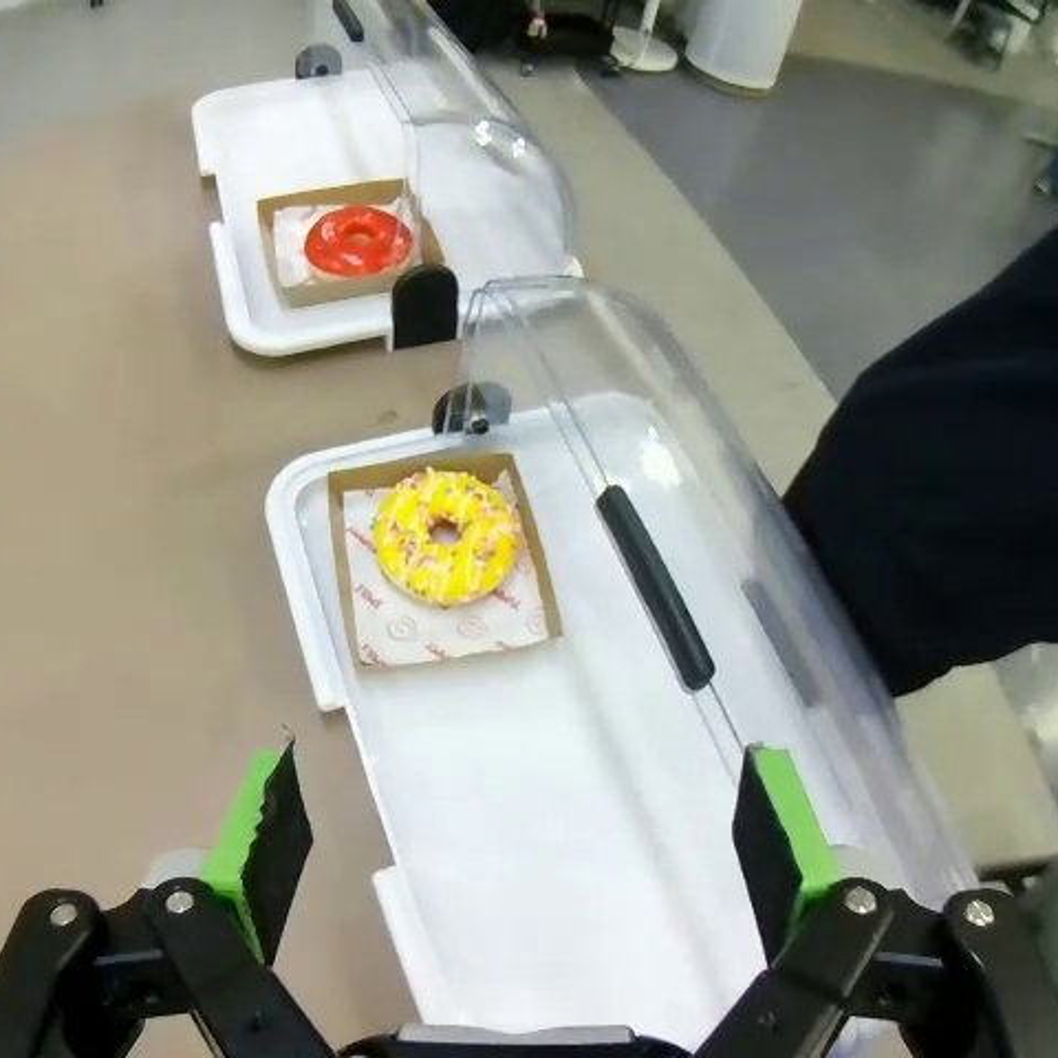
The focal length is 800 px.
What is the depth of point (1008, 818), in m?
1.412
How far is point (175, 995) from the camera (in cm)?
8.9
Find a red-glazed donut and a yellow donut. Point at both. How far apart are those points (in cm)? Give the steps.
Red-glazed donut: at (358, 241), depth ≈ 64.2 cm
Yellow donut: at (446, 574), depth ≈ 49.4 cm
Offset across the image ≈ 29.3 cm
Depth offset = 64.2 - 49.4 = 14.8 cm
Total distance = √(offset across the image² + depth offset²) = √(29.3² + 14.8²) = 32.8 cm
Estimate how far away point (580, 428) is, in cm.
37.6
